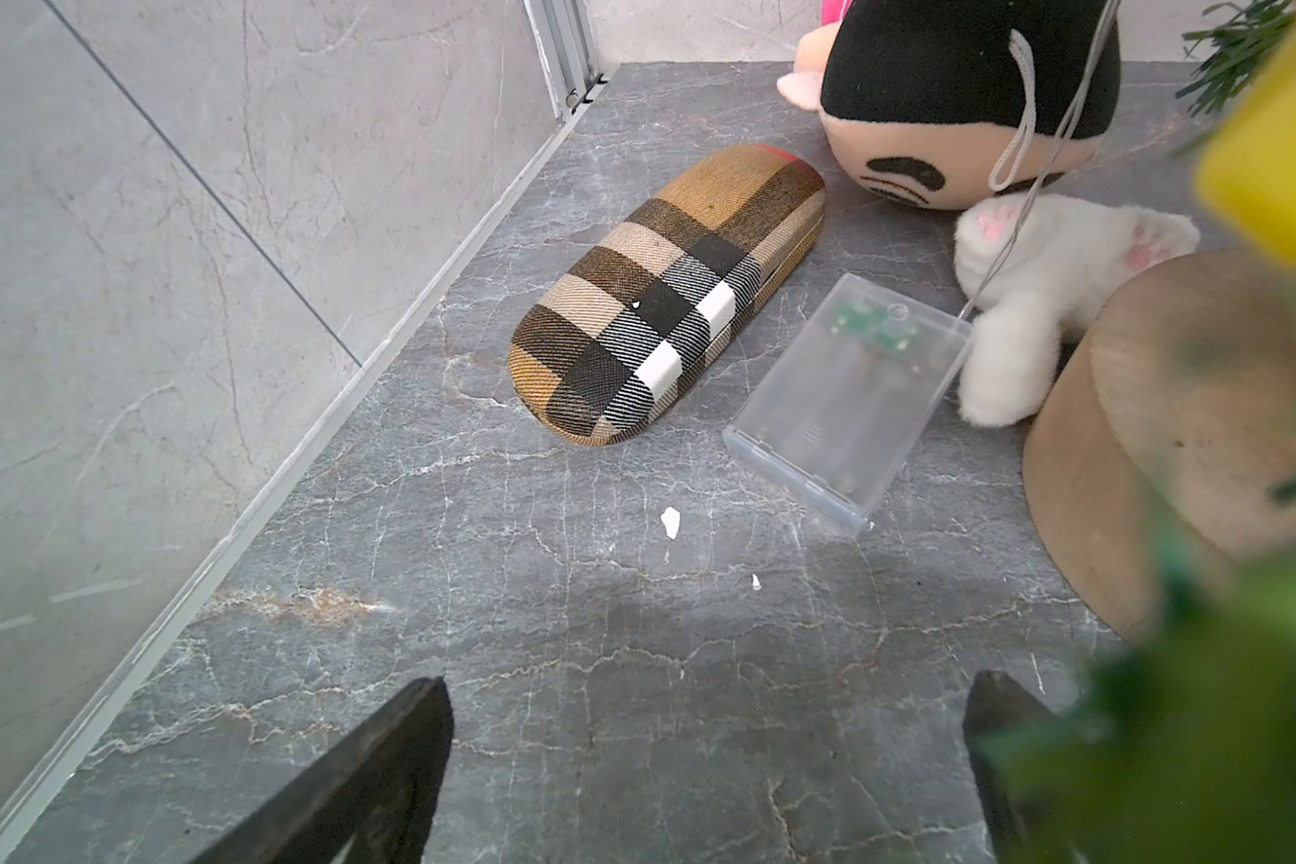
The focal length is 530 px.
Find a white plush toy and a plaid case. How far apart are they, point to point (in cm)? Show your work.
White plush toy: at (1085, 246), depth ≈ 18.1 cm
Plaid case: at (647, 308), depth ≈ 18.9 cm
Offset across the image ≈ 15.1 cm
Depth offset = 18.9 - 18.1 = 0.8 cm
Distance = sqrt(offset across the image^2 + depth offset^2) = sqrt(15.1^2 + 0.8^2) = 15.1 cm
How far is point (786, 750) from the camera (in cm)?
13.6
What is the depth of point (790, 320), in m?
0.226
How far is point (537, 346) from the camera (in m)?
0.186
